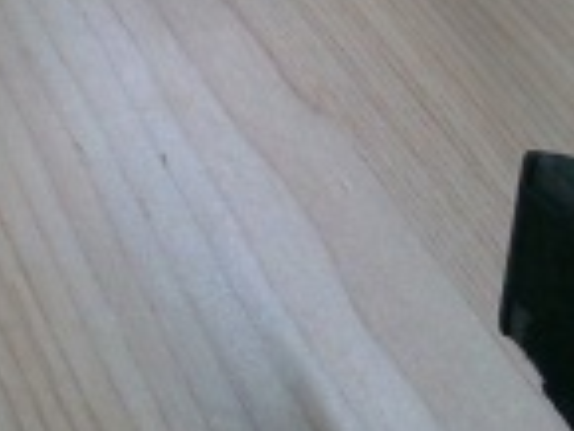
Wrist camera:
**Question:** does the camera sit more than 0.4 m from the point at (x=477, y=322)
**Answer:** No

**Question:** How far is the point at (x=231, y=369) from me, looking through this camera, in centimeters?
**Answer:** 16.2

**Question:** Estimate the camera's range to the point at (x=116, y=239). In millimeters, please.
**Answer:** 167

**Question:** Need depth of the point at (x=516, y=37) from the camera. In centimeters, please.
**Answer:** 19.8

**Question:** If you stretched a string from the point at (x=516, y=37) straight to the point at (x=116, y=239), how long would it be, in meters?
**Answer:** 0.099

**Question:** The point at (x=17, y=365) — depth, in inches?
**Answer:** 6.1

